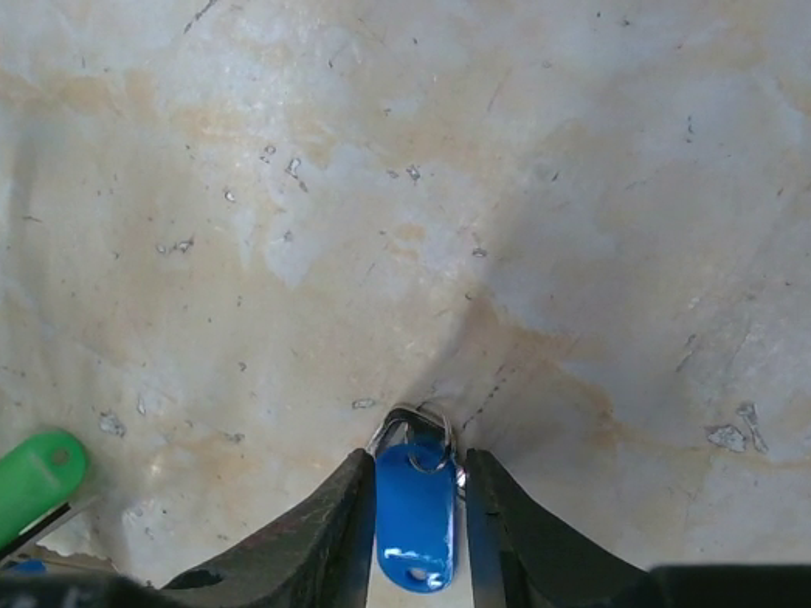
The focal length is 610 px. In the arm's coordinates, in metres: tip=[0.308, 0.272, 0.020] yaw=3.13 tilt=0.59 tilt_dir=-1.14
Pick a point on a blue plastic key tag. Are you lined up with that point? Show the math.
Blue plastic key tag: pixel (413, 520)
Spot straight below the gripper: (423, 459)
Gap right in the picture ≈ -0.001 m
Gap up in the picture ≈ -0.015 m
Picture right, in the arm's axes = (cos(yaw), sin(yaw)) = (cos(3.13), sin(3.13)) = (-1.000, 0.012)
Picture up, in the arm's axes = (-sin(yaw), cos(yaw)) = (-0.012, -1.000)
Move = gap right × picture right + gap up × picture up = -0.001 × (-1.000, 0.012) + (-0.015) × (-0.012, -1.000) = (0.001, 0.015) m
Target = tip + move = (0.308, 0.272) + (0.001, 0.015) = (0.309, 0.287) m
Length of the move = √(0.001² + 0.015²) = 0.015 m
Lined up (within 0.02 m)? 0.015 < 0.02, so yes
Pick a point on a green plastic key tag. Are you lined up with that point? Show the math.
Green plastic key tag: pixel (13, 494)
Spot straight below the gripper: (423, 459)
Gap right in the picture ≈ -0.122 m
Gap up in the picture ≈ -0.023 m
Picture right, in the arm's axes = (cos(yaw), sin(yaw)) = (cos(3.13), sin(3.13)) = (-1.000, 0.012)
Picture up, in the arm's axes = (-sin(yaw), cos(yaw)) = (-0.012, -1.000)
Move = gap right × picture right + gap up × picture up = -0.122 × (-1.000, 0.012) + (-0.023) × (-0.012, -1.000) = (0.122, 0.022) m
Target = tip + move = (0.308, 0.272) + (0.122, 0.022) = (0.430, 0.294) m
Length of the move = √(0.122² + 0.022²) = 0.124 m
Lined up (within 0.02 m)? 0.124 ≥ 0.02, so no
